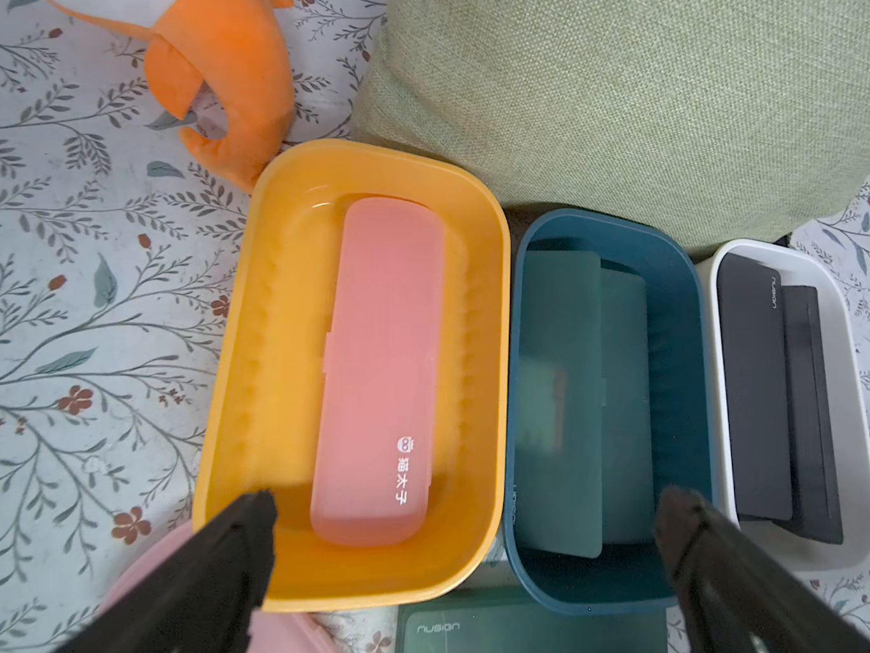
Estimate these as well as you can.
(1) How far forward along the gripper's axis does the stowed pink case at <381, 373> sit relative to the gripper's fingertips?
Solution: I'd say 16.5 cm.
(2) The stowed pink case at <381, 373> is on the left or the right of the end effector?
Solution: Going by the photo, left.
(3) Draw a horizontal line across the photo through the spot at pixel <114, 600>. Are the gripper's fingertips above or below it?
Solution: In the photo, the gripper's fingertips are above the spot at pixel <114, 600>.
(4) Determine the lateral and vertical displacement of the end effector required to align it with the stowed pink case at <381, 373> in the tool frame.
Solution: It's 6.5 cm to the left and 9.7 cm down in the gripper's frame.
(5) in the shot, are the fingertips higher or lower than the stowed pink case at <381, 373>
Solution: The fingertips are lower in the shot.
